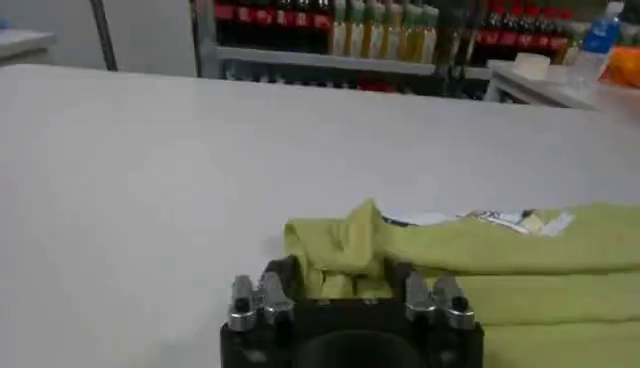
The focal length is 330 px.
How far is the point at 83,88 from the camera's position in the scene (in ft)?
1.740

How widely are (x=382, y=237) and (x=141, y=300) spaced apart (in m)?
0.176

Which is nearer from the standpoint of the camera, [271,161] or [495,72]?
[271,161]

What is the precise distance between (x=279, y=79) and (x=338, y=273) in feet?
4.397

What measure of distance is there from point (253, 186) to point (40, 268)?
17.3 centimetres

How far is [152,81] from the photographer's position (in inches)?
23.28

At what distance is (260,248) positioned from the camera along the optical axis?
25.5 centimetres

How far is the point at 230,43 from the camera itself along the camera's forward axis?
1259 mm

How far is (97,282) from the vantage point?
214mm

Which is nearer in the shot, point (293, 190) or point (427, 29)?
point (293, 190)

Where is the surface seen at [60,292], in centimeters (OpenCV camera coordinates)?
(-16.4, 6.5, 20.5)

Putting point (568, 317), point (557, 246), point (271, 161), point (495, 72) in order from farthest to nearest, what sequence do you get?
point (495, 72)
point (271, 161)
point (557, 246)
point (568, 317)

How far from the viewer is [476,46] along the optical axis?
1326mm

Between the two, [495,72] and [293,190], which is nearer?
[293,190]

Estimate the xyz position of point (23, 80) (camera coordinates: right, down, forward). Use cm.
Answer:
(-48.8, -17.7, 53.8)

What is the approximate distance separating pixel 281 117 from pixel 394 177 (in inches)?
8.37

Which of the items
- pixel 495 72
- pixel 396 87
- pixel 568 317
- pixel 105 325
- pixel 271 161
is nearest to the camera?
pixel 105 325

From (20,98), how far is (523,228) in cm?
65.8

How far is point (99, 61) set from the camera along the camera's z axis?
1775 millimetres

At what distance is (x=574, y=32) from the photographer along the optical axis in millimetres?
1332

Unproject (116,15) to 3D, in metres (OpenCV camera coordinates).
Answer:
(-1.046, -0.883, 1.672)

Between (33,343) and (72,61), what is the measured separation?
2129mm

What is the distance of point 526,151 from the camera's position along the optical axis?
0.475 m
